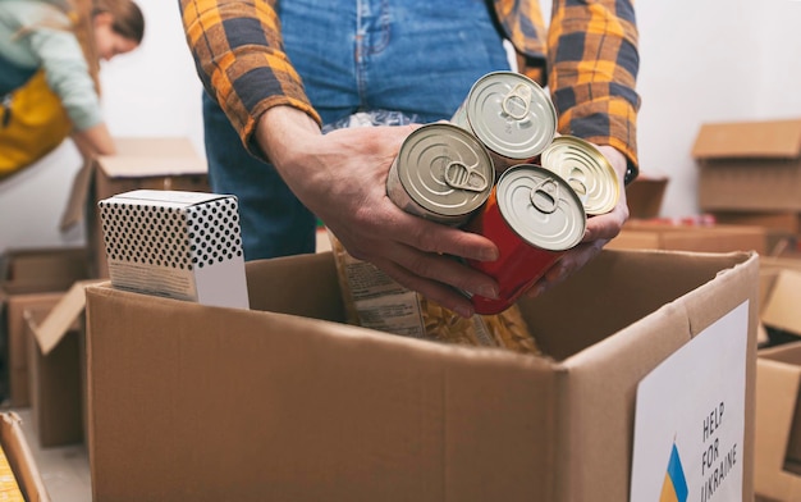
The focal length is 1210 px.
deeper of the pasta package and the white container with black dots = The pasta package.
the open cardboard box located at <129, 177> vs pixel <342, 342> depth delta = 106 centimetres.
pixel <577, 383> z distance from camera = 86 centimetres.
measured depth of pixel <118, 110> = 243 centimetres.
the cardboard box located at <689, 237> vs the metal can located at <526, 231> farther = The cardboard box.
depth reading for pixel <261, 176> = 123 centimetres.
